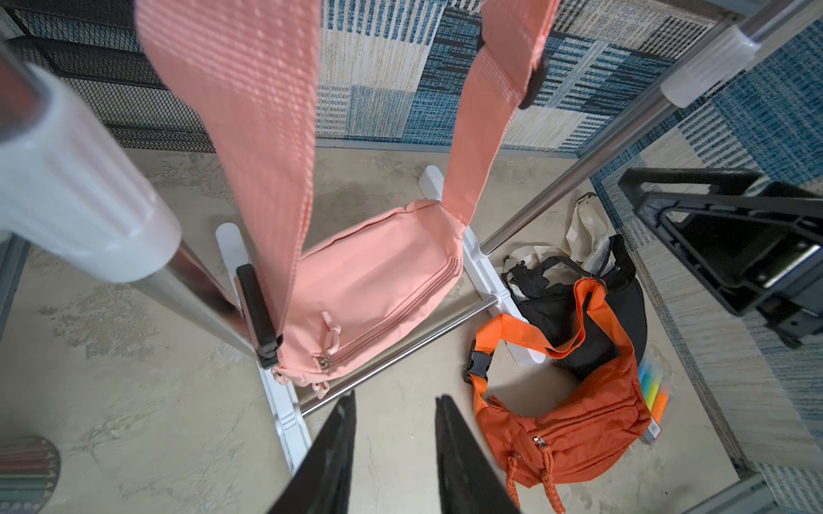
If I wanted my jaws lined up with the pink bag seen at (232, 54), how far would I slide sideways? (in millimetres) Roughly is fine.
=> 34 millimeters to the left
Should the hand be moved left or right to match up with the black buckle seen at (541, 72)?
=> Right
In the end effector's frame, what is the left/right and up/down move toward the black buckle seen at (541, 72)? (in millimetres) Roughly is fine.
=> 68 millimeters to the right, 97 millimeters up
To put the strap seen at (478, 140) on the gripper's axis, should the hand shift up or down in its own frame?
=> Up
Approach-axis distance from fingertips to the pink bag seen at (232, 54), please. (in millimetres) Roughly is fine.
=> 8 millimeters
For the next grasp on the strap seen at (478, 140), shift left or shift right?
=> Right
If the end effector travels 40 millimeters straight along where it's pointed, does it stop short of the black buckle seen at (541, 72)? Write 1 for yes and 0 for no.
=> 1
